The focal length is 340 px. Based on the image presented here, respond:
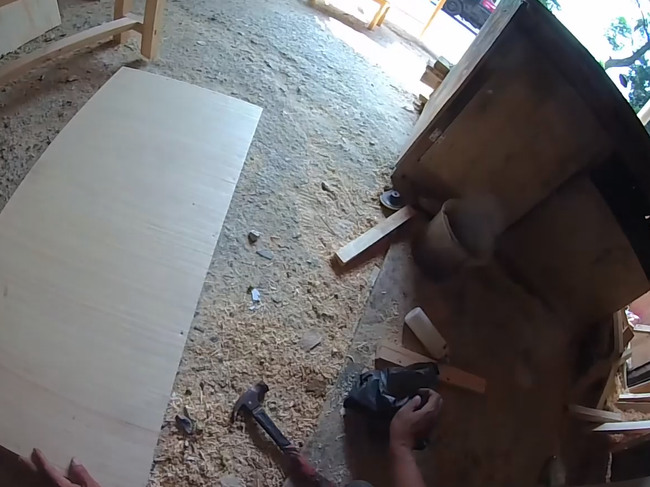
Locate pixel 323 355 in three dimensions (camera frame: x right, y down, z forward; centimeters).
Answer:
(0.3, 25.4, 75.9)

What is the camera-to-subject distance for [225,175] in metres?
0.792

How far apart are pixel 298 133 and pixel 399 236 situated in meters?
0.474

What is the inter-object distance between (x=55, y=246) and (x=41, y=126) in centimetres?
48.6

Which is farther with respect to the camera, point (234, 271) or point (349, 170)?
point (349, 170)

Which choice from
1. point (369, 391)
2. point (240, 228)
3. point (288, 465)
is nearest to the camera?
point (288, 465)

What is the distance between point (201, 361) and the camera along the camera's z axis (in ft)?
2.053

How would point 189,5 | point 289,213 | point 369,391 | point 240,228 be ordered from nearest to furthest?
point 369,391 < point 240,228 < point 289,213 < point 189,5

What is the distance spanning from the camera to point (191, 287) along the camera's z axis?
61.9 cm

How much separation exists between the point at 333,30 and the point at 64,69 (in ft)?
5.254

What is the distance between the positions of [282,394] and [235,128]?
694 millimetres

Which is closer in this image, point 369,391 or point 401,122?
point 369,391

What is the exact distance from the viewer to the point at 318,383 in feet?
2.343

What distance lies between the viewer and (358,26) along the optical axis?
2.213m

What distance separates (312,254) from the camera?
897 mm

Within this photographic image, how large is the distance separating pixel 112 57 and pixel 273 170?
772 millimetres

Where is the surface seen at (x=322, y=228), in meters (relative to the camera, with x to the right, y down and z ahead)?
(-0.008, -0.041, 0.968)

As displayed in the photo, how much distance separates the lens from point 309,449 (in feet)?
2.052

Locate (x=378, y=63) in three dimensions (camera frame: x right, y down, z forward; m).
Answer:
(0.364, -1.068, 1.843)

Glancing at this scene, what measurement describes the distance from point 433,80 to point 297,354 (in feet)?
5.313

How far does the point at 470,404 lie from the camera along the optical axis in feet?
2.835

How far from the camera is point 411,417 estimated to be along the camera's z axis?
57.6 cm

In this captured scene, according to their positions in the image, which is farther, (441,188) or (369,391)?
(441,188)
